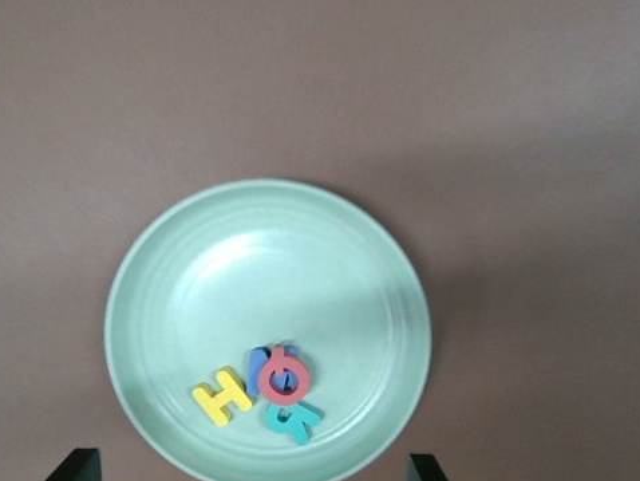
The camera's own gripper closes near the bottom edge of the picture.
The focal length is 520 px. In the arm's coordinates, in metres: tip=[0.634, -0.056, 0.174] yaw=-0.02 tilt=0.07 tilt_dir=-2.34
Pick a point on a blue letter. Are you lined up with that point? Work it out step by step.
Blue letter: pixel (260, 358)
Going straight down, the gripper lands at: (286, 339)
Gap right in the picture ~ -0.017 m
Gap up in the picture ~ -0.011 m
Picture right, in the arm's axes = (cos(yaw), sin(yaw)) = (cos(-0.02), sin(-0.02)) = (1.000, -0.020)
Picture up, in the arm's axes = (-sin(yaw), cos(yaw)) = (0.020, 1.000)
Move = gap right * picture right + gap up * picture up = -0.017 * (1.000, -0.020) + (-0.011) * (0.020, 1.000) = (-0.017, -0.011) m
Goal = tip + move = (0.634, -0.056) + (-0.017, -0.011) = (0.617, -0.067) m
Distance to move = sqrt((-0.017)**2 + (-0.011)**2) = 0.02025 m
Lined up (within 0.02 m)? 0.02025 >= 0.02, so no
